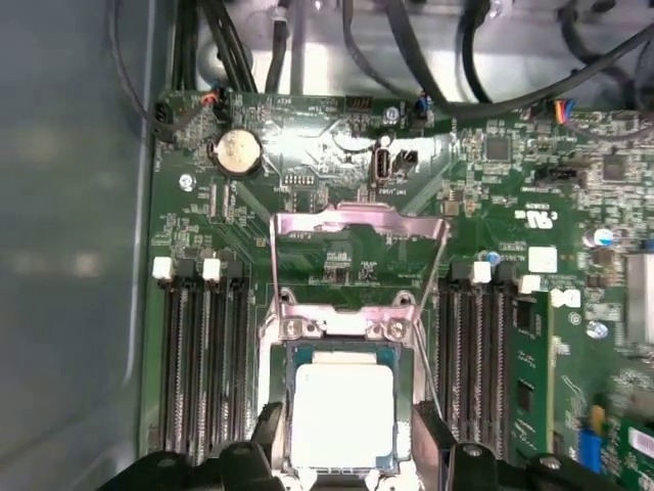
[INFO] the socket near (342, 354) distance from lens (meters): 0.18
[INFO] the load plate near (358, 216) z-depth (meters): 0.19
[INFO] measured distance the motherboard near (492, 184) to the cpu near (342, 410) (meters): 0.13
